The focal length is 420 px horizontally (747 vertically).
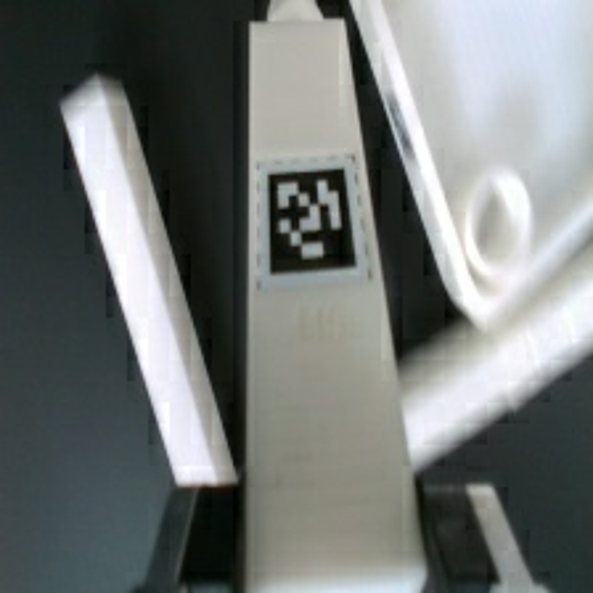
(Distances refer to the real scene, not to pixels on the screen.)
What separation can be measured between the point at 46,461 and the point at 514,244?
0.289 metres

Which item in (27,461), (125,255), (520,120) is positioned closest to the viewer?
(125,255)

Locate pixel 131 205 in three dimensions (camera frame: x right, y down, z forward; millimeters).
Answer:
(-85, -24, 210)

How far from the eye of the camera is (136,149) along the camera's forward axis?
0.740 ft

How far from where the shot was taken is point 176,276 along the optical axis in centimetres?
23.9

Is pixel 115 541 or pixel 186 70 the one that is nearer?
pixel 186 70

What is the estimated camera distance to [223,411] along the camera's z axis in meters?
0.263

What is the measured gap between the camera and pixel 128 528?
0.272m

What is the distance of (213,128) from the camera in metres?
0.235

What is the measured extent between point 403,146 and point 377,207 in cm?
2.4

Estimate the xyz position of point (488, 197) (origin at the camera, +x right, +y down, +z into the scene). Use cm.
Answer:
(10.8, -3.1, 24.1)

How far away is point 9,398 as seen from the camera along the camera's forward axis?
0.835ft

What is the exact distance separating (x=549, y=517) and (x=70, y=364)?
12.32 inches

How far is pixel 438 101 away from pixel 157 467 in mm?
210

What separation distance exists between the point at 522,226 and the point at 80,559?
0.969 ft

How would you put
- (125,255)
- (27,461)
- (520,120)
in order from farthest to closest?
(27,461) → (520,120) → (125,255)

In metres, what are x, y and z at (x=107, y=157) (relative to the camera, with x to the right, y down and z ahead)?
(-0.096, -0.037, 0.208)

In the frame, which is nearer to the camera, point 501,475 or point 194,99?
point 194,99

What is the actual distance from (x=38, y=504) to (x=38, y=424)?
32 millimetres

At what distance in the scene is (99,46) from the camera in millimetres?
226

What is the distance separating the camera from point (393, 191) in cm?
24.4

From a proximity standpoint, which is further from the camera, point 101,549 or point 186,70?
point 101,549

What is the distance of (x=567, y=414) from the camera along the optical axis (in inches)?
10.62
